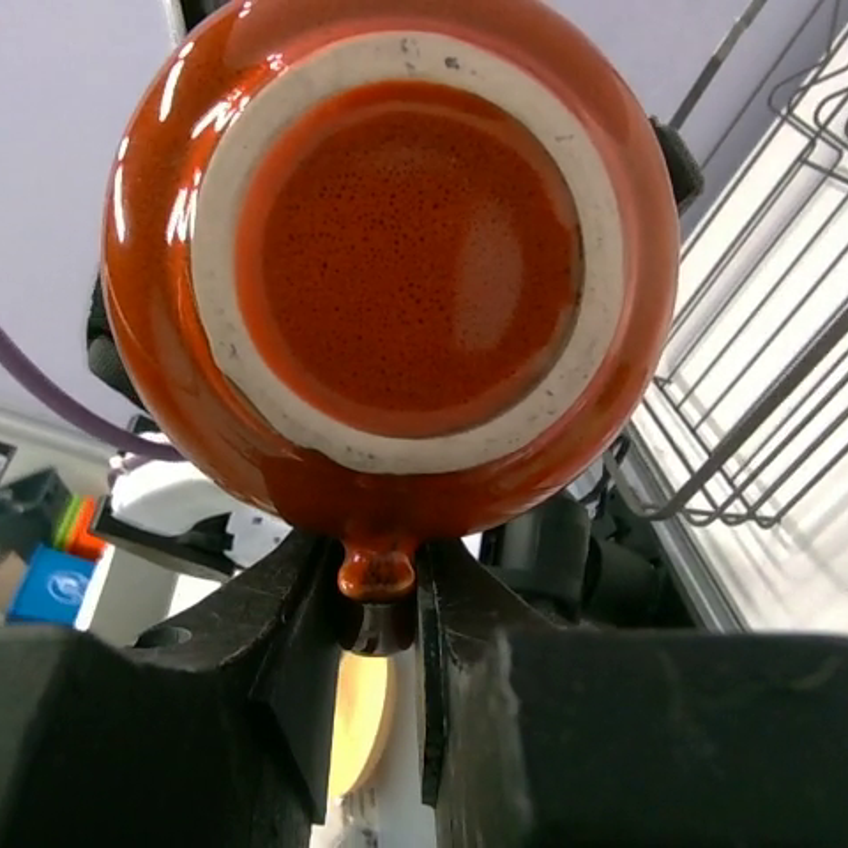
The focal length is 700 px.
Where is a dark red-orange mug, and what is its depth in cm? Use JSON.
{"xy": [393, 216], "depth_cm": 8.8}
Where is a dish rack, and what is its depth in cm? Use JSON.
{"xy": [820, 239], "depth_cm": 49.5}
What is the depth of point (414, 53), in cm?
8.4
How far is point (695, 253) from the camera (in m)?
0.62
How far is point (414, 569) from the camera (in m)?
0.10
